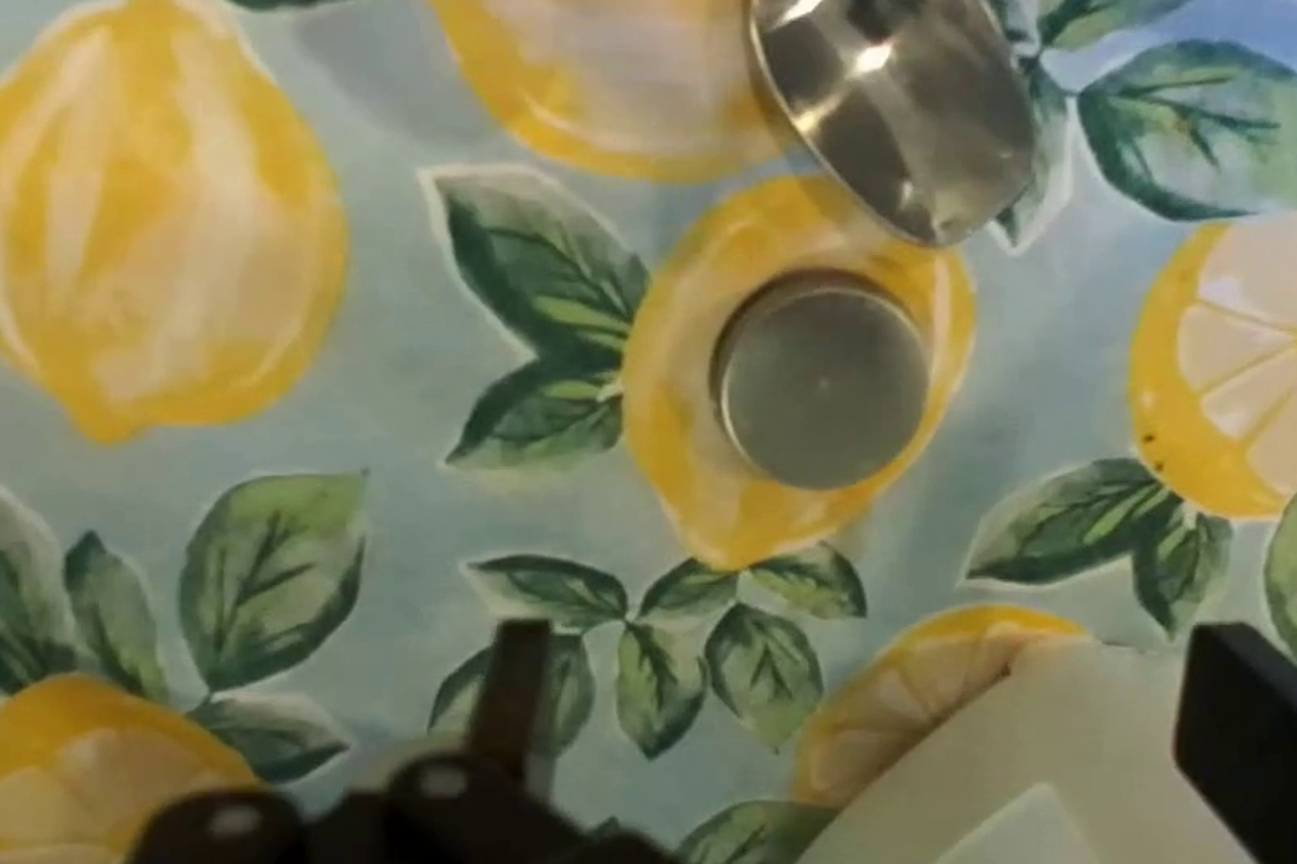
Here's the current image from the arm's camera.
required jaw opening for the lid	4.2cm
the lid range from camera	23.0cm
